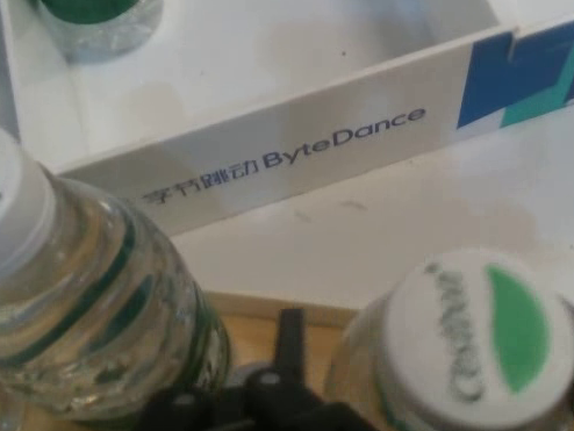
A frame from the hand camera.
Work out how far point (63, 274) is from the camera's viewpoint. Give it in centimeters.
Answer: Somewhere near 15.7 cm.
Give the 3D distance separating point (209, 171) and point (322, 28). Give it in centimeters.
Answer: Around 12.6 cm.
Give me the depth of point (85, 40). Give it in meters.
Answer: Estimated at 0.371 m.
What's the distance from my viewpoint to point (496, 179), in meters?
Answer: The depth is 0.334 m.
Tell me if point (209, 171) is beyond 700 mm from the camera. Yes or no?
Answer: No.
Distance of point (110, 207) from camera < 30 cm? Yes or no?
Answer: Yes.
